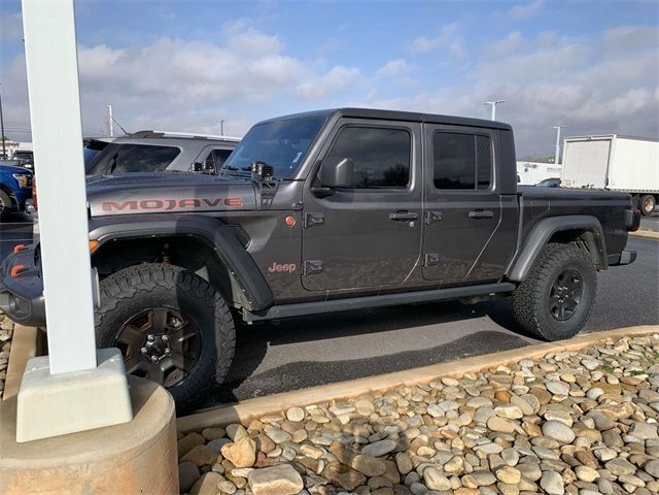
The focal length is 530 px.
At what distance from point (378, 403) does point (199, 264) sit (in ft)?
4.82

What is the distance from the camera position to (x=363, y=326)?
524 centimetres

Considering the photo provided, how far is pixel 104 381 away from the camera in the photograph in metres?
1.91

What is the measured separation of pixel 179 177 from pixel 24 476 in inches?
91.6

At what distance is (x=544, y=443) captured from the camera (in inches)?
115

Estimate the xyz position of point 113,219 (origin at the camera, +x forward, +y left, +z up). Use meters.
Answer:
(3.04, 1.24, 0.16)

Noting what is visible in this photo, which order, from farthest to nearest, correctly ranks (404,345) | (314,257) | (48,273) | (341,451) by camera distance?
(404,345), (314,257), (341,451), (48,273)

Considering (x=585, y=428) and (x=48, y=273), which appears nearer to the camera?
(x=48, y=273)

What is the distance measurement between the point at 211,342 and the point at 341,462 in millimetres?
1087

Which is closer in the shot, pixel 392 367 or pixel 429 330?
pixel 392 367

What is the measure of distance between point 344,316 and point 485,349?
57.9 inches

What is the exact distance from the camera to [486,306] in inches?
247

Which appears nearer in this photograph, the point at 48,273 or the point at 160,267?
the point at 48,273

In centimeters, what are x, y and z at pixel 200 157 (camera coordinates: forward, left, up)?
(765, 186, 130)

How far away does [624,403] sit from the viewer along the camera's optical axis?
3.34 metres

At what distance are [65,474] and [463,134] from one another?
150 inches

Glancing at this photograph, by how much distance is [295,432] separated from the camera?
2910mm

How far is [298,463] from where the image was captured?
264cm

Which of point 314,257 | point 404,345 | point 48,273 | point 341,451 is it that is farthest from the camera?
point 404,345

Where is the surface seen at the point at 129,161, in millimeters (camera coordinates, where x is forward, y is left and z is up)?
(7262, 2740, 1176)

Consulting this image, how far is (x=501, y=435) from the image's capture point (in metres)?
2.99

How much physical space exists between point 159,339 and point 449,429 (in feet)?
5.83

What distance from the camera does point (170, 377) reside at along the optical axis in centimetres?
321
